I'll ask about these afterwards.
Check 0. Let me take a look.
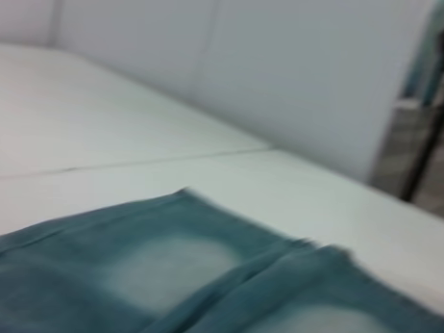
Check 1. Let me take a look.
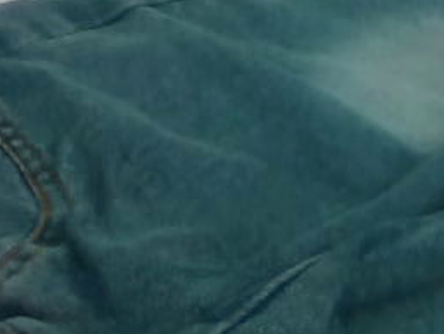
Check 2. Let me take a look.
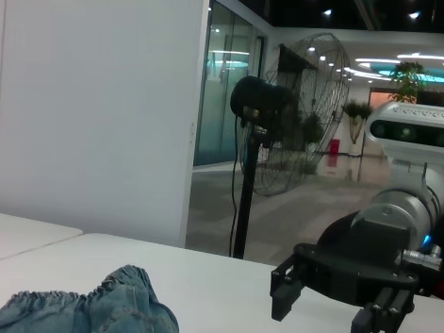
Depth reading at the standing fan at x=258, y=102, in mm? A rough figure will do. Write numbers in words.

One thousand seven hundred millimetres.

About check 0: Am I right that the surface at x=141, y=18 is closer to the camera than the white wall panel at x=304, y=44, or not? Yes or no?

No.

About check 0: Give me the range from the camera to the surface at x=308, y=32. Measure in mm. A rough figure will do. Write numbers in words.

One thousand forty-three millimetres.

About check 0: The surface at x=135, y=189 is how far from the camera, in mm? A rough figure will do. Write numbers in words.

Six hundred fifty-seven millimetres.

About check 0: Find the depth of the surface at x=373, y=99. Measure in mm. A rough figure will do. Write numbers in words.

Nine hundred ninety-six millimetres.

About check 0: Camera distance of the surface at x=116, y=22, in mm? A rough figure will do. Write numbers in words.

One thousand two hundred seventy-two millimetres.

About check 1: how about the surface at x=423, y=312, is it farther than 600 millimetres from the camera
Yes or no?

No.

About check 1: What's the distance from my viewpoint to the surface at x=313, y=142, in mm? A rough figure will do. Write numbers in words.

Three hundred seventy-nine millimetres.

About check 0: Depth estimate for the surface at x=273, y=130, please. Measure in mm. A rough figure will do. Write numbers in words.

One thousand one hundred three millimetres.

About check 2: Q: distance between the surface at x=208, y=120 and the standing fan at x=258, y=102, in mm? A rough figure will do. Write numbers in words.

Four thousand six hundred eighty-two millimetres.

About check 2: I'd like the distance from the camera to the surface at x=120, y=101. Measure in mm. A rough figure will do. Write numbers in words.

One thousand five millimetres.

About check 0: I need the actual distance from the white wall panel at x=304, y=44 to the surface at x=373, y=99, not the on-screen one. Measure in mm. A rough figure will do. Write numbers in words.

One hundred sixty-one millimetres.

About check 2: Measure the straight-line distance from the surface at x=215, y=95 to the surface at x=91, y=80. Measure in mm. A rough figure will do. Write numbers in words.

Five thousand four hundred thirty-eight millimetres.

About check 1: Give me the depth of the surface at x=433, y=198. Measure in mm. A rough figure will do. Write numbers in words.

Three hundred forty-eight millimetres.

